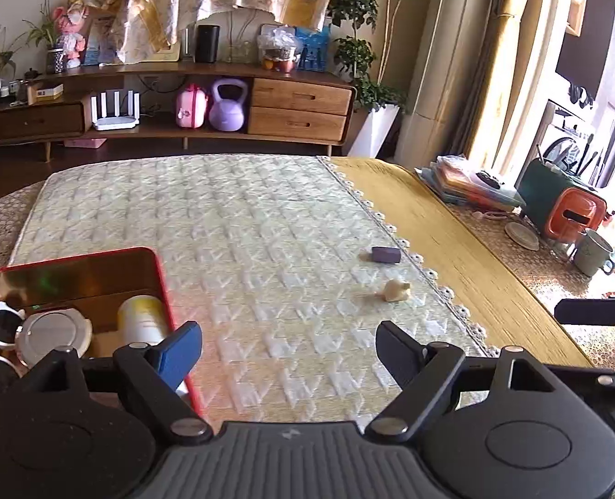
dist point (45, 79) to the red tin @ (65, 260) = 1.6 m
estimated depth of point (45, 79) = 1.2 m
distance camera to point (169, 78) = 1.6 m
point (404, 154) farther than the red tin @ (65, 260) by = 1.7 m
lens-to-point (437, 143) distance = 1.8 m
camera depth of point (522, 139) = 1.6 m
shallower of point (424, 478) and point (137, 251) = point (424, 478)
